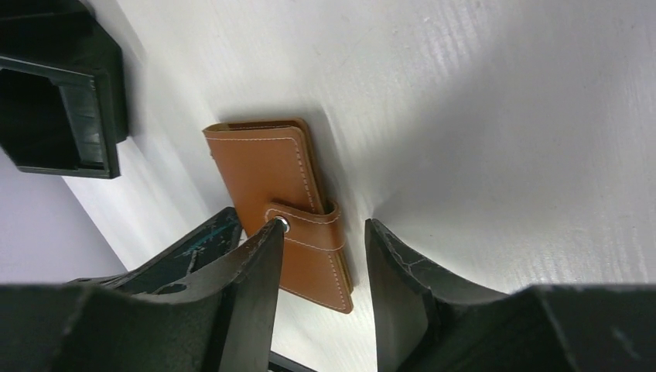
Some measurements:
Prompt: For alignment with the wallet, is a rightward move of the end effector required?
A) No
B) Yes
Response: A

Prompt: how far do I still have to push forward to be even with the wallet
A) 0.028 m
B) 0.007 m
C) 0.018 m
D) 0.012 m
Response: A

